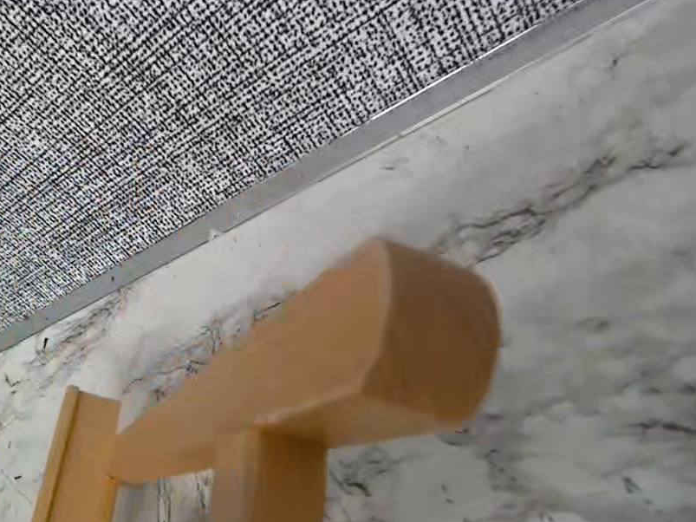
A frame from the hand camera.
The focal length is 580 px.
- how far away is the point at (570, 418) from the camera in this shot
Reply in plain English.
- From the look of it, the point at (570, 418) is 207 millimetres from the camera.
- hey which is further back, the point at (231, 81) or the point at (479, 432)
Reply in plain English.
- Given the point at (231, 81) and the point at (479, 432), the farther one from the lens is the point at (231, 81).
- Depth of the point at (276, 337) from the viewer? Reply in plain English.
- The point at (276, 337) appears at a camera distance of 87 millimetres.
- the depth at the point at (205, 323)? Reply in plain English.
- The point at (205, 323) has a depth from the camera of 333 millimetres.
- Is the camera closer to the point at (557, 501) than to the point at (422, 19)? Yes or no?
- yes
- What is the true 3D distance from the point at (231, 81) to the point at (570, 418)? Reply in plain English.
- The real-world distance between the point at (231, 81) and the point at (570, 418) is approximately 213 millimetres.
